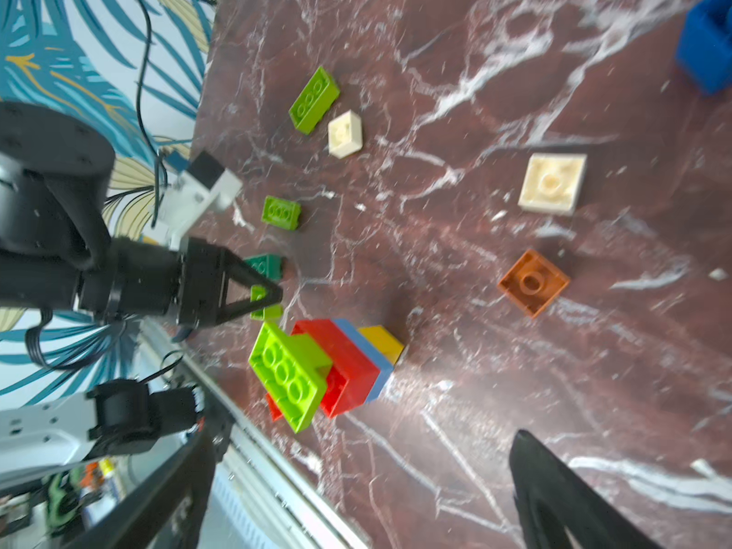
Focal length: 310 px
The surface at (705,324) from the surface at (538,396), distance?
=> Around 3.9 inches, point to point.
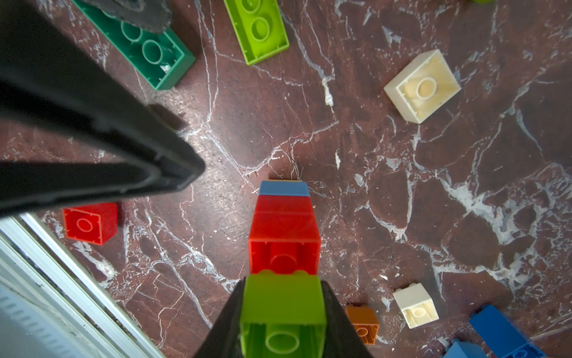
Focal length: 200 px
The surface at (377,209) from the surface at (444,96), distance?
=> Around 4.0 inches, point to point.
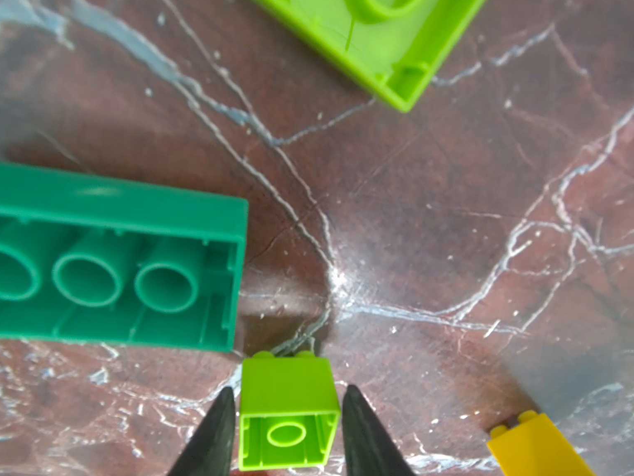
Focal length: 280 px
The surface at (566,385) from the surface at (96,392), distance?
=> Around 8.5 inches, point to point.
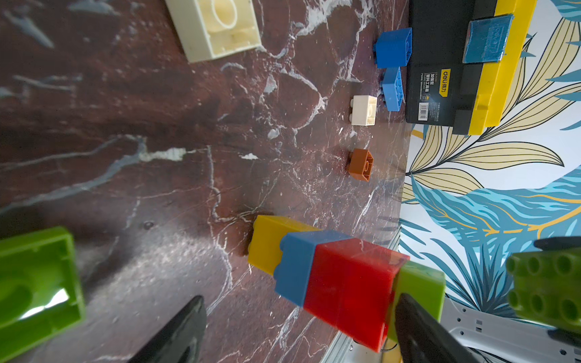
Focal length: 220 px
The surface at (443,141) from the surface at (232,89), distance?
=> Around 27.6 inches, point to point.
